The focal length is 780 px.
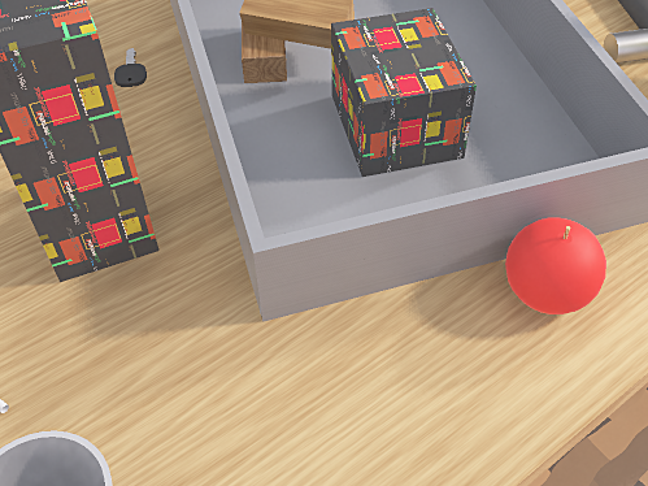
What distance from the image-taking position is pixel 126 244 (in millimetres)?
548

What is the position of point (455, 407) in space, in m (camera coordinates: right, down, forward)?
(0.081, 0.101, 0.486)

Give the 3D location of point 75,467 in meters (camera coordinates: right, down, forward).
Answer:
(-0.126, 0.114, 0.407)

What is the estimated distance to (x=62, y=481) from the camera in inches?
16.44

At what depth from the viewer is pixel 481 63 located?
689mm

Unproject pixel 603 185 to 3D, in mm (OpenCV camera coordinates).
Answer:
(188, -39, 522)

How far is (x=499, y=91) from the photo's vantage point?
2.182 feet

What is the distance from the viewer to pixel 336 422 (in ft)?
1.579

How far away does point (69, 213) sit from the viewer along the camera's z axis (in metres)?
0.506

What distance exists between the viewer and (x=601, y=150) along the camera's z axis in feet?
1.993

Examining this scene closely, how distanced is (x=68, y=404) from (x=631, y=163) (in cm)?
39.3

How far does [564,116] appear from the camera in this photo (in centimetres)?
64.4

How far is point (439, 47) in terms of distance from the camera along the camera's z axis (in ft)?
1.914
